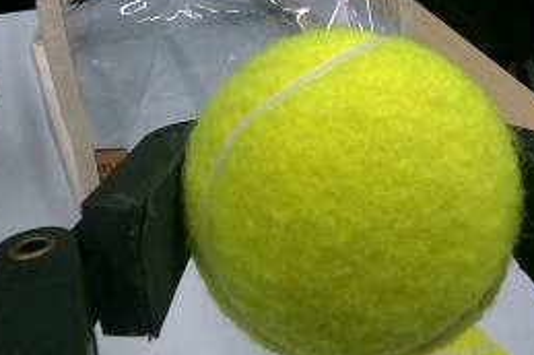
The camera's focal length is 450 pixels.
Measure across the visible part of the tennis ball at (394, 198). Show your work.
True span: about 5.9 cm
Edges: (184, 198), (522, 198)
Apparent span = 522 - 184 = 338 px
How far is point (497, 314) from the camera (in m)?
0.269
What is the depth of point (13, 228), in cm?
26.4
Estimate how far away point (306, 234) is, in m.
0.066
